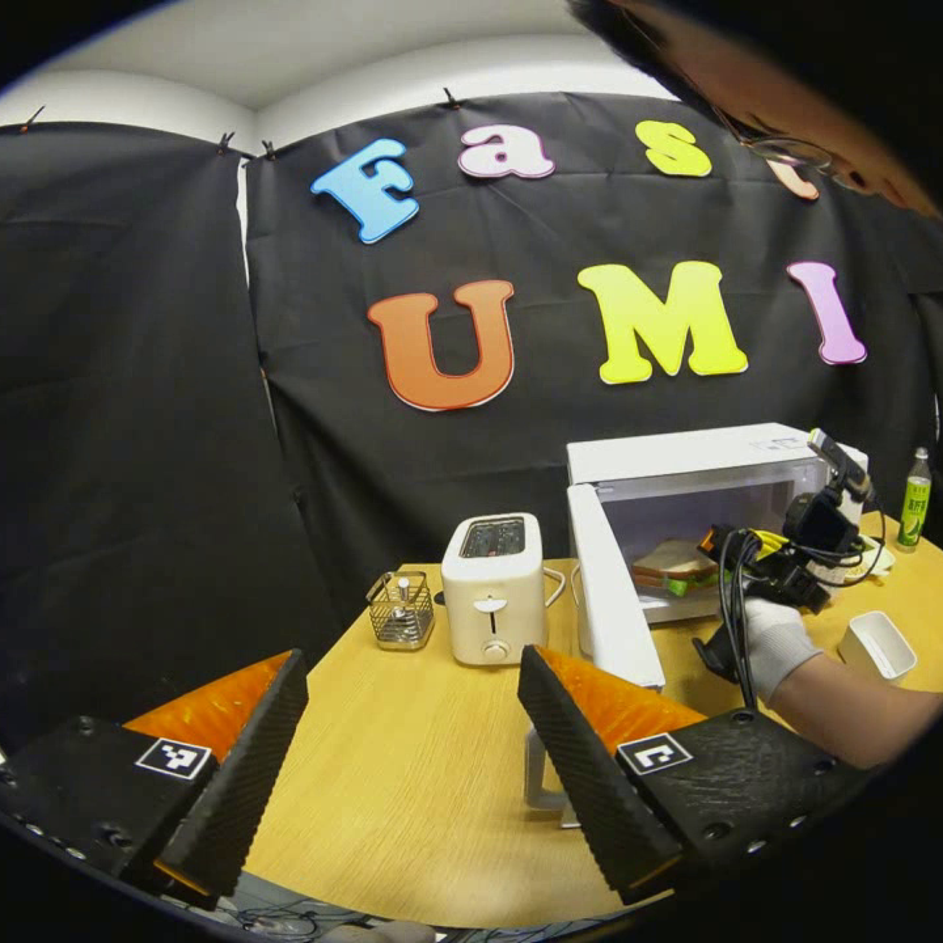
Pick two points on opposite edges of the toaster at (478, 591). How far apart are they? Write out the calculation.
True size: about 11.6 cm
Opposite edges: (443, 594), (543, 586)
Size in pixels = sqrt((543 - 443)^2 + (594 - 586)^2) = 100 px
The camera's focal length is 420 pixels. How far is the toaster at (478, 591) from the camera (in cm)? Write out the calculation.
Depth = focal length * true size / size in pixels = 420 * 11.6 / 100 = 48.7 cm
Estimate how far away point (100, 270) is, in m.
0.496
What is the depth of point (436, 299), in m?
0.785
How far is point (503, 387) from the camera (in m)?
0.787
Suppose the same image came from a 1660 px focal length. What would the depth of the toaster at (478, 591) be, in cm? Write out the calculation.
Depth = focal length * true size / size in pixels = 1660 * 11.6 / 100 = 192.6 cm
